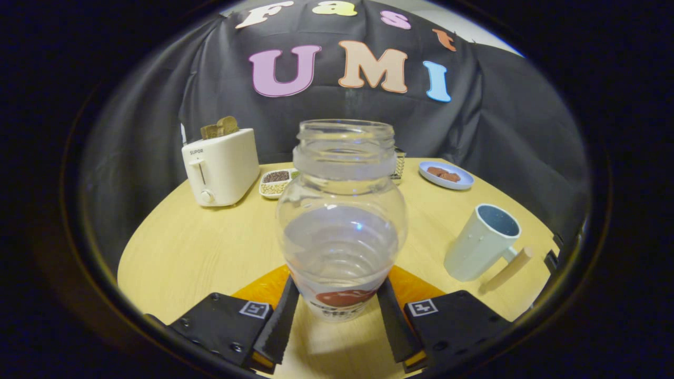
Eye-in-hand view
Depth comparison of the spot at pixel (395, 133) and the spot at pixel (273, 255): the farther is the spot at pixel (395, 133).
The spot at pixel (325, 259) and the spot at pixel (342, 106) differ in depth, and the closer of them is the spot at pixel (325, 259).
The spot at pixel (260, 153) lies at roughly 65.5 cm from the camera.
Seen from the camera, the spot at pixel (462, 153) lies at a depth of 84.2 cm.
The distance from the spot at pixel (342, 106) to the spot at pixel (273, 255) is 65.7 cm.
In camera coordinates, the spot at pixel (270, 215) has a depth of 30.6 cm.
